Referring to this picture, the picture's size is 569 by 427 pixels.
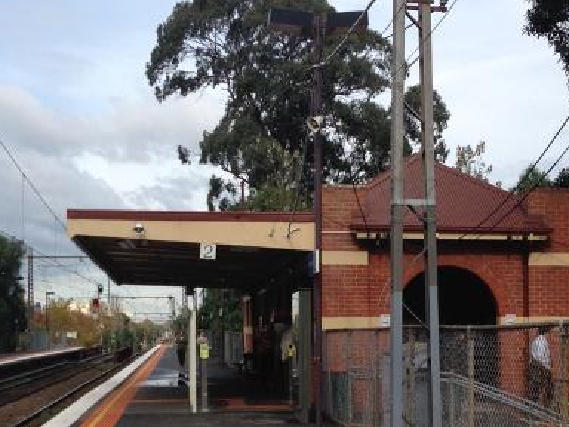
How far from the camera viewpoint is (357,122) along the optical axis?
48.4 meters

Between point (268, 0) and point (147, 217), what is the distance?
1352 inches

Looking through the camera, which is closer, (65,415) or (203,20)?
(65,415)

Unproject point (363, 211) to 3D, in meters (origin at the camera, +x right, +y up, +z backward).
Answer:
(1.54, 0.04, -19.10)

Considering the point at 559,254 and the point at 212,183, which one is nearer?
the point at 559,254

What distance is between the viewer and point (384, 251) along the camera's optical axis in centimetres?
1904

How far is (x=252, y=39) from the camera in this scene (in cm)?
5108

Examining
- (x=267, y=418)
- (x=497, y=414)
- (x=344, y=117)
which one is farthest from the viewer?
(x=344, y=117)

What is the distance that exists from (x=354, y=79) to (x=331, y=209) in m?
30.7

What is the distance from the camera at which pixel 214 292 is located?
61.6m

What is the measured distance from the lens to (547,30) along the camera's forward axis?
22236 mm

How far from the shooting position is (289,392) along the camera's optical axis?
22.0 metres

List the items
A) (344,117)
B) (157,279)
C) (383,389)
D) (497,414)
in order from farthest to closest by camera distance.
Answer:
(344,117) > (157,279) > (383,389) > (497,414)

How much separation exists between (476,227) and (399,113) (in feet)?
32.2

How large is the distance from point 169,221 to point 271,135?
32.1 metres

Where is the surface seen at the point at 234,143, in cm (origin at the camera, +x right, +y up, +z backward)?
(-242, 345, -4954)

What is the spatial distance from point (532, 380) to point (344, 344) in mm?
3485

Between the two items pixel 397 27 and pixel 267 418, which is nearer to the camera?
pixel 397 27

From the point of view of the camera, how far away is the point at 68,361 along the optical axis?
71322mm

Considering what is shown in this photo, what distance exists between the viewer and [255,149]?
4872 centimetres

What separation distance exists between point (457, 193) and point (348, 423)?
722 cm

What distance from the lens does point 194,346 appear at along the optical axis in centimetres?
1997

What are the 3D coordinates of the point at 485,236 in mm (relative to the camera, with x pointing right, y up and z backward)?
(4003, -450, -19443)
